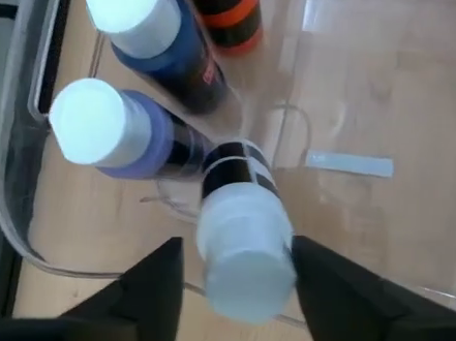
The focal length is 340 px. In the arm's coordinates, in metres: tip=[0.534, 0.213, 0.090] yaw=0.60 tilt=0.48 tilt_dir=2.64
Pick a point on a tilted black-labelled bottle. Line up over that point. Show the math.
Tilted black-labelled bottle: at (235, 171)
Spot straight below the gripper: (235, 247)
Gap right in the picture ≈ -0.002 m
Gap up in the picture ≈ 0.027 m
Picture right, in the arm's axes = (cos(yaw), sin(yaw)) = (cos(0.60), sin(0.60)) = (0.825, 0.565)
Picture up, in the arm's axes = (-sin(yaw), cos(yaw)) = (-0.565, 0.825)
Move = gap right × picture right + gap up × picture up = -0.002 × (0.825, 0.565) + 0.027 × (-0.565, 0.825) = (-0.017, 0.021) m
New position = tip + move = (0.534, 0.213) + (-0.017, 0.021) = (0.517, 0.234) m
Distance to move = √((-0.017)² + 0.021²) = 0.027 m
Lined up already (within 0.02 m)? 0.027 ≥ 0.02, so no
